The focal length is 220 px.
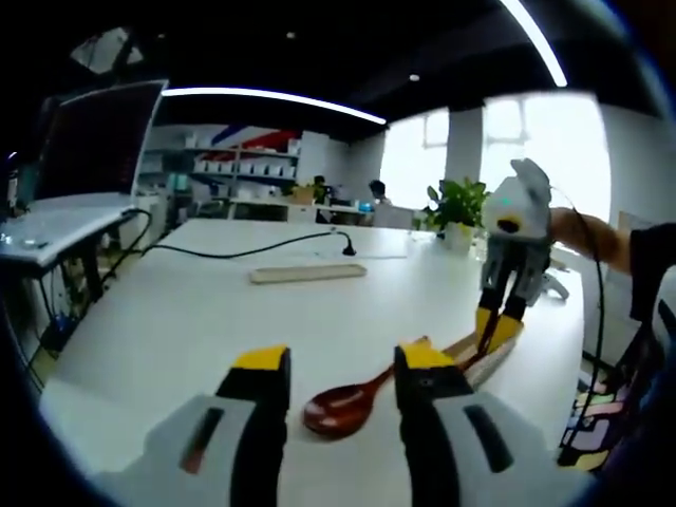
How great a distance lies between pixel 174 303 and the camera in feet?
0.734

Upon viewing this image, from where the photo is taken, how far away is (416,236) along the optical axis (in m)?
1.245

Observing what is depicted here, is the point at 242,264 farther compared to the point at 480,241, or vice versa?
the point at 480,241

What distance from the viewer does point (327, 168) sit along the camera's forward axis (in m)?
5.220

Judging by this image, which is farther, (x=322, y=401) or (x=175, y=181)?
(x=175, y=181)

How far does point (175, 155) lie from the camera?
3.119 metres

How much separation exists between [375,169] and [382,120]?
1.118 metres

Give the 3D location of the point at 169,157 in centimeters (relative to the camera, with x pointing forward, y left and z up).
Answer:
(295.9, 335.5, 178.9)

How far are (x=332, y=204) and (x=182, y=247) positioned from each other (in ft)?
10.183

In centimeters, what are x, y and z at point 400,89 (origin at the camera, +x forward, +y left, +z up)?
(286.6, -93.8, 269.1)

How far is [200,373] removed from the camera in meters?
0.138

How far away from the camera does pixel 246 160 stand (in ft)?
14.154

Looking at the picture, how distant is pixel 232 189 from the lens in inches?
170.00

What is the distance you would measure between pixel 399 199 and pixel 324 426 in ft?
13.446

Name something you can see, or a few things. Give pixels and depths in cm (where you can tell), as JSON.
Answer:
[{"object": "cutlery case", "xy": [488, 355]}, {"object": "glossy reddish-brown spoon", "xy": [354, 405], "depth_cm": 13.1}, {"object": "white table", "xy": [190, 306], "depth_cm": 23.0}]

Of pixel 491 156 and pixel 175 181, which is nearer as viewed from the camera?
pixel 491 156

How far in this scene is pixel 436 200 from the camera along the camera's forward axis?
106.1 centimetres

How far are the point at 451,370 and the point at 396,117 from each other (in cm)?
466.7
